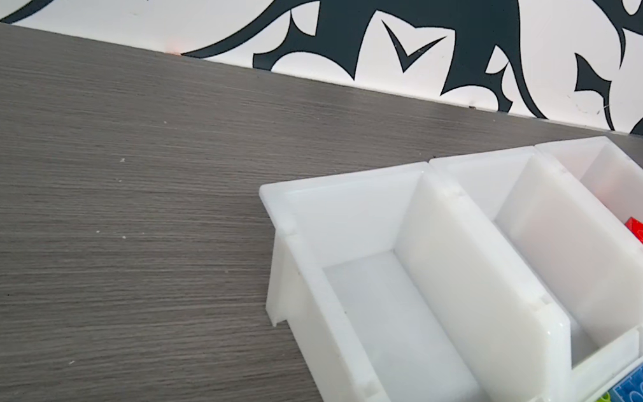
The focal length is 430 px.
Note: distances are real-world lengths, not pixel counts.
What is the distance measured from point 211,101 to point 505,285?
0.321m

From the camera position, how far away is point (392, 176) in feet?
0.947

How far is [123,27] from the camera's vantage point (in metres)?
0.507

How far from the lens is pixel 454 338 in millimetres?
288

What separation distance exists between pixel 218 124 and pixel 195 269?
15.8 centimetres

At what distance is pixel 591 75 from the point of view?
589mm

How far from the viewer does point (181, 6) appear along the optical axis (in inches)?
19.71

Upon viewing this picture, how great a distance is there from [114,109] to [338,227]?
0.744ft

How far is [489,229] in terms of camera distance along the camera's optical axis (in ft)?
0.869

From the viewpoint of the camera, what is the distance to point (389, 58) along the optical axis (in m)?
0.549

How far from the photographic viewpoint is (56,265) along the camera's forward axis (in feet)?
0.965

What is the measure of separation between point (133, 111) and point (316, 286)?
27.1 cm

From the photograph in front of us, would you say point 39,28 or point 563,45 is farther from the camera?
point 563,45

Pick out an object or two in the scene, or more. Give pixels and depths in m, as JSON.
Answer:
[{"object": "containers", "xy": [280, 245], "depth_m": 0.241}]

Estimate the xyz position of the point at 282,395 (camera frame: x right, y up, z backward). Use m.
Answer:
(-0.020, -0.105, -0.251)

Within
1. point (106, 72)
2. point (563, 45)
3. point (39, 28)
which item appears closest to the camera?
point (106, 72)

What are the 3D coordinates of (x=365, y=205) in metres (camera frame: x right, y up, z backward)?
(0.033, -0.003, -0.294)

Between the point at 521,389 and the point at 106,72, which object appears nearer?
the point at 521,389
